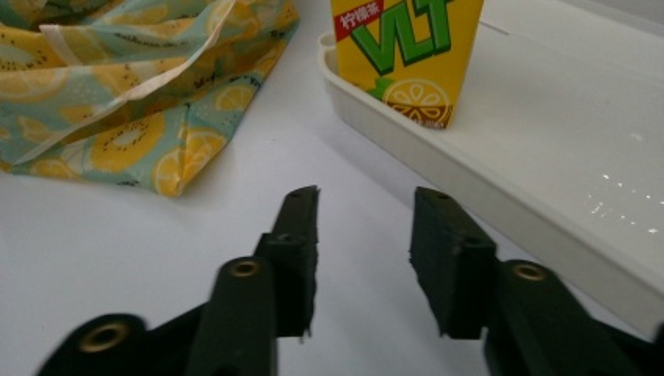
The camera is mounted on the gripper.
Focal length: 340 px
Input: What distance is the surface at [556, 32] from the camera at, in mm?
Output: Estimated at 236 mm.
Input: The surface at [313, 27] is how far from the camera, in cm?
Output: Approximately 26.3 cm.
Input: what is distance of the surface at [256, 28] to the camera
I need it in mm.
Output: About 219 mm.
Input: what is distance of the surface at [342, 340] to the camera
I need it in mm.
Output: Its depth is about 152 mm.
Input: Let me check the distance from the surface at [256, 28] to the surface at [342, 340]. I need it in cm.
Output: Straight line: 19.2 cm.
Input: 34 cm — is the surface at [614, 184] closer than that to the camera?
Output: yes
